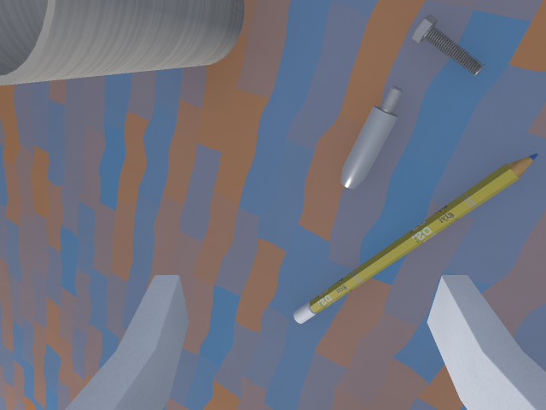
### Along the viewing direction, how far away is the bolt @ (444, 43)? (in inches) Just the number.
5.9

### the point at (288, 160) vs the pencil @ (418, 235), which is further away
point at (288, 160)

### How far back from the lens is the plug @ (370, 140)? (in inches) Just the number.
6.6

